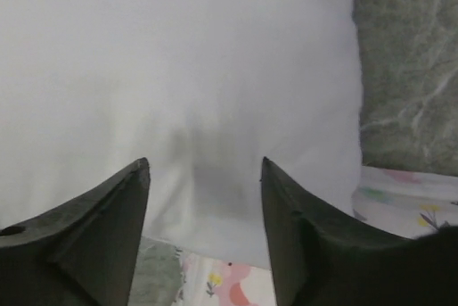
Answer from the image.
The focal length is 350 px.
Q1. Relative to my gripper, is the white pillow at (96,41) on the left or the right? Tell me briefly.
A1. Left for the white pillow.

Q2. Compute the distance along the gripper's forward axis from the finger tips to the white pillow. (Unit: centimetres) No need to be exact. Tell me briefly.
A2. 6 cm.

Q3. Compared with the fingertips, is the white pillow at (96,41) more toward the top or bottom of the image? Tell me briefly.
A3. The white pillow at (96,41) is closer to the top edge than the fingertips.

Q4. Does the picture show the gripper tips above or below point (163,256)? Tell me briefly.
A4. The gripper tips appear above point (163,256) in the picture.

